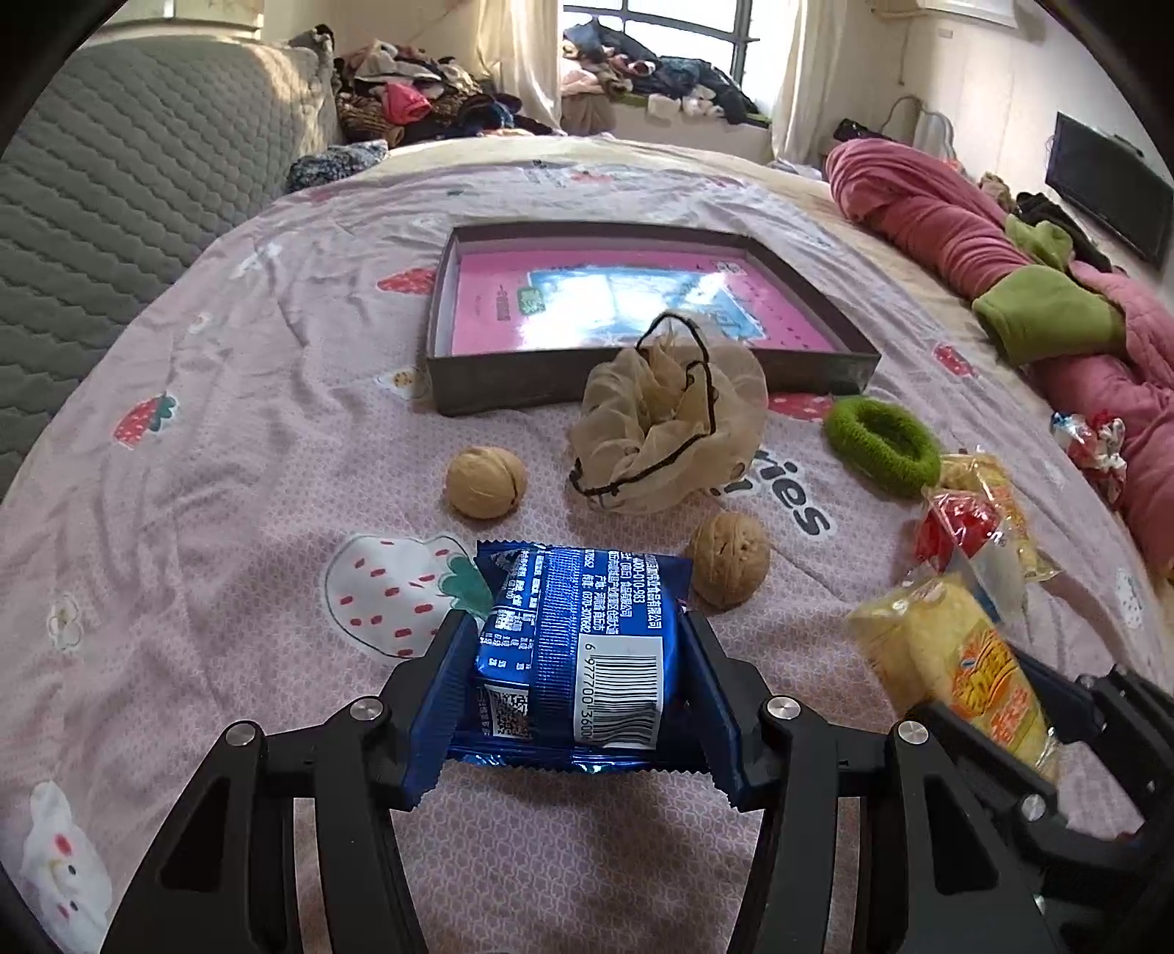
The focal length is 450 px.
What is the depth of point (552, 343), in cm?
28.2
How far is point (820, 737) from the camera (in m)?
0.066
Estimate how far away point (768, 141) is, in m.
2.053
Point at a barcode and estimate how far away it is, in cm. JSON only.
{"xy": [621, 671], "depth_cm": 10.5}
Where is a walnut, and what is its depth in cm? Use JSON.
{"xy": [486, 478], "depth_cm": 17.9}
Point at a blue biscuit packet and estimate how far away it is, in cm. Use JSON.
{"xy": [577, 674], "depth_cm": 10.5}
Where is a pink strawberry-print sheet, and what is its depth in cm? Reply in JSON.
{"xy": [275, 442], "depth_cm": 20.3}
